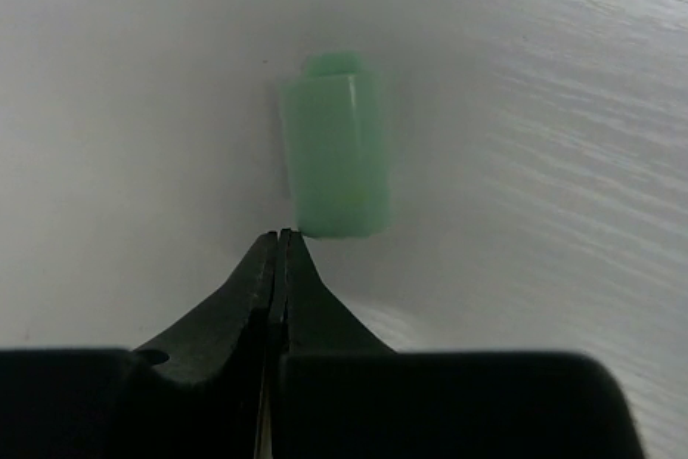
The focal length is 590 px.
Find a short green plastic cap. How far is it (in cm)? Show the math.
Position in the image: (332, 107)
Endpoints: (328, 53), (343, 237)
Span in the image = √((343 − 328)² + (237 − 53)²) = 185 px
Actual span ≈ 4.7 cm
Depth = focal length × actual span / span in the image = 590 × 4.7 / 185 = 15.0 cm
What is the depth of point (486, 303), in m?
0.152
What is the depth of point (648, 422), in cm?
14.8
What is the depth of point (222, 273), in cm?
17.1
